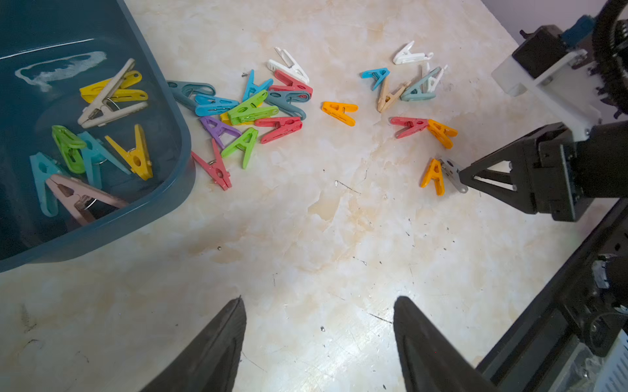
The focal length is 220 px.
> What side-to-side motion aligns the claw with the dark teal storage box at pixel <62, 34> in cm?
27.2 left
> What side-to-side motion aligns the claw with the yellow clothespin at pixel <138, 159> in cm?
17.4 left
> What side-to-side motion aligns the claw with the green clothespin at pixel <68, 142> in cm?
22.3 left
> In the wrist cam view, is the dark teal storage box at pixel <62, 34> up or down from where the gripper points, and by how much in cm?
12.1 up
> In this picture, how far from the camera is the dark teal storage box at pixel <62, 34> in cm?
23.5
